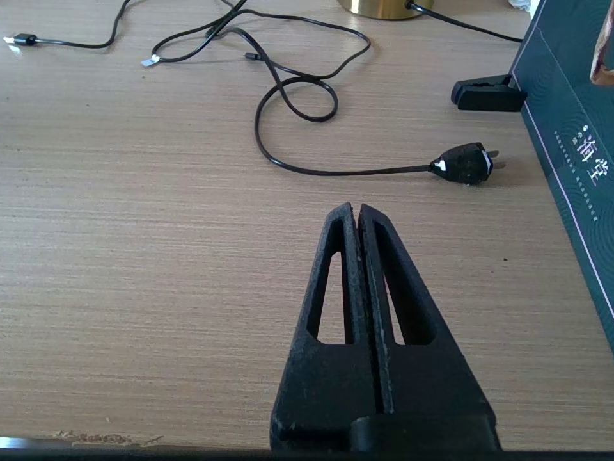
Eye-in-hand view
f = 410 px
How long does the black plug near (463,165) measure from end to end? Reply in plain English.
The physical length of the black plug near (463,165) comes to roughly 1.9 inches.

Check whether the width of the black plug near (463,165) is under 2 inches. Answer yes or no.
Yes.

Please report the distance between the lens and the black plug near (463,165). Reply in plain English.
From the viewpoint of this photo, the black plug near (463,165) is 13.6 inches away.

